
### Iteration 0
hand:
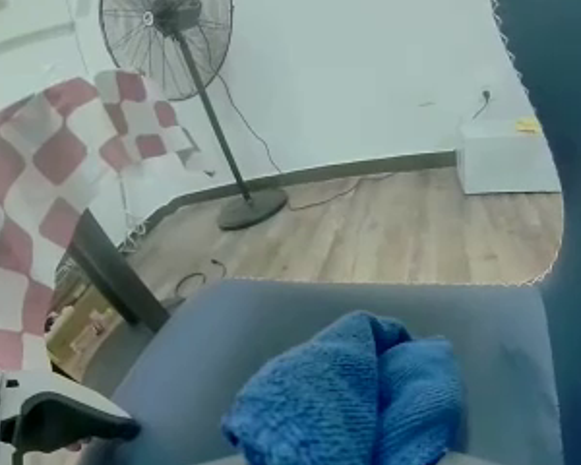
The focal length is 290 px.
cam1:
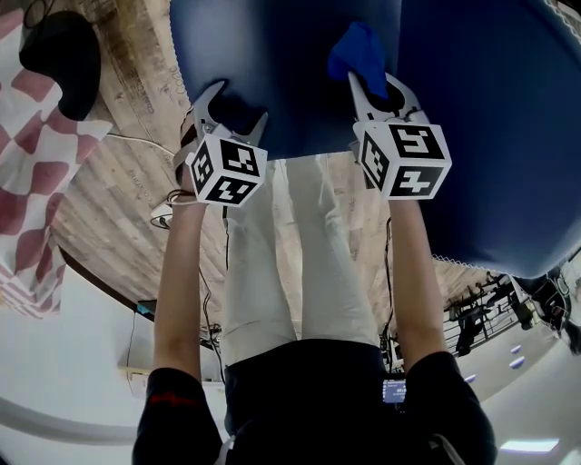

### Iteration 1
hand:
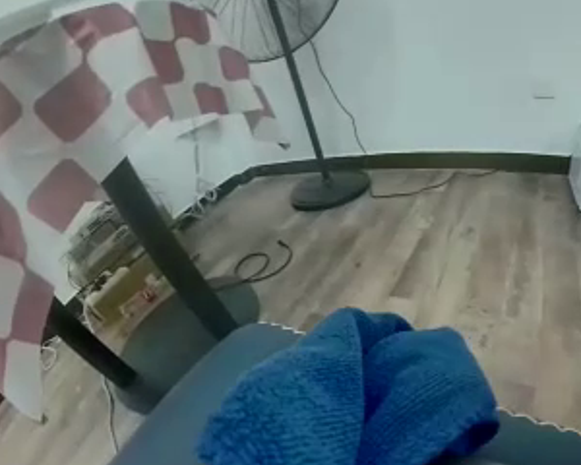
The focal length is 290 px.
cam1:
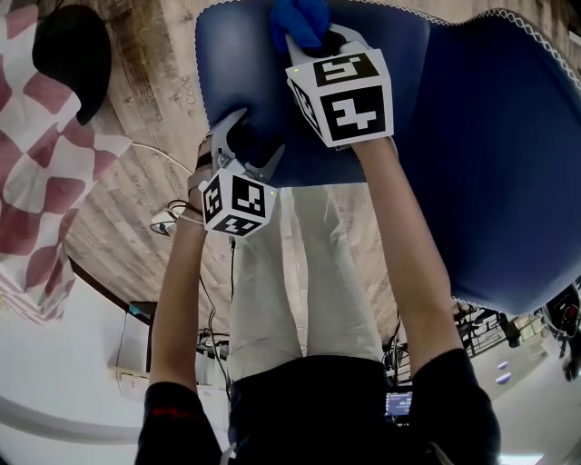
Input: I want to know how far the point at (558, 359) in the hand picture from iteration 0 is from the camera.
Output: That's 128 mm.
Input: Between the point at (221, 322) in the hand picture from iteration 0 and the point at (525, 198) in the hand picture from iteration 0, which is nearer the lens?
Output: The point at (221, 322) in the hand picture from iteration 0 is in front.
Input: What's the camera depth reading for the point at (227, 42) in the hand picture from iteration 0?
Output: Estimated at 1134 mm.
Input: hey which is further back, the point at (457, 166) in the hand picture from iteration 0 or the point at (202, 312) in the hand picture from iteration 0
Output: The point at (457, 166) in the hand picture from iteration 0 sits farther back.
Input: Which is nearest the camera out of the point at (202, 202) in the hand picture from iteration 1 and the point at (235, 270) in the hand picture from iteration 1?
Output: The nearer one is the point at (235, 270) in the hand picture from iteration 1.
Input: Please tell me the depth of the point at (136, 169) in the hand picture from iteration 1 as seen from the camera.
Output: Depth: 1708 mm.
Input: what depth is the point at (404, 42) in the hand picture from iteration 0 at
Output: I'd estimate 1204 mm.
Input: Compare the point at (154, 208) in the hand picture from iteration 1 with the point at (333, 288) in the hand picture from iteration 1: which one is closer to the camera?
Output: I'd say the point at (154, 208) in the hand picture from iteration 1.
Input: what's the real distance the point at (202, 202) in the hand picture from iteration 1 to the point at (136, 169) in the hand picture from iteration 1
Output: roughly 468 mm
